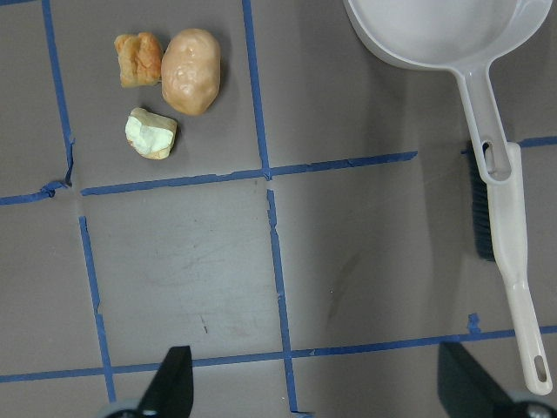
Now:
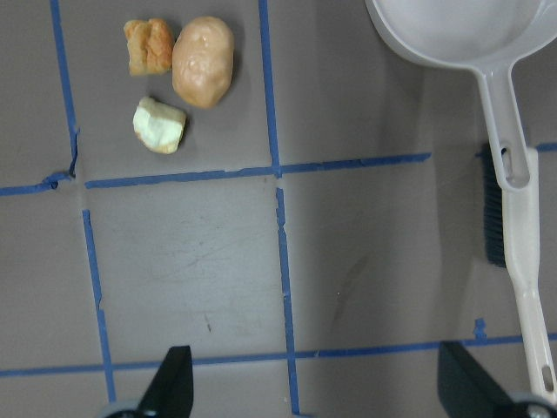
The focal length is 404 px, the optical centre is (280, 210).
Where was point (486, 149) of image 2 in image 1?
[469, 146]
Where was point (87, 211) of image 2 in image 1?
[84, 218]
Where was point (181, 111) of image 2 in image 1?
[172, 119]
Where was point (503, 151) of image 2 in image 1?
[485, 146]
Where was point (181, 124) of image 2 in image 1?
[172, 132]
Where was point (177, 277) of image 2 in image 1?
[173, 280]
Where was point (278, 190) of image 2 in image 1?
[268, 192]
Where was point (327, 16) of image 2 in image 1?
[311, 22]
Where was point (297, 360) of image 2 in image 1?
[293, 359]
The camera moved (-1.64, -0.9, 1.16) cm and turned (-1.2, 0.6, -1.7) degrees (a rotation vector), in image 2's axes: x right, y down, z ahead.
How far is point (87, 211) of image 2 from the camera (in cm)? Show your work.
Match in image 1: (84, 218)
Lens distortion: small
With the camera's turn undone = (84, 218) rotated by (1.2, -0.6, 1.7) degrees = (79, 204)
Disparity in x = 79 - 87 = -8 px, too small to triangulate
Estimated depth ≈ 49.7 cm
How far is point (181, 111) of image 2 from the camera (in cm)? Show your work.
Match in image 1: (172, 119)
Lens distortion: small
With the camera's turn undone = (172, 119) rotated by (1.2, -0.6, 1.7) degrees = (170, 107)
Disparity in x = 170 - 181 = -11 px
Pixels from centre = 170 - 280 = -110 px
Depth = (focal length × move right - pixels from centre × move ahead) / disparity = (404 × (-1.64) - (-110) × 1.16) / (-11) = (-662.56 - (-127.6)) / (-11) = -534.96 / (-11) = 48.6 cm
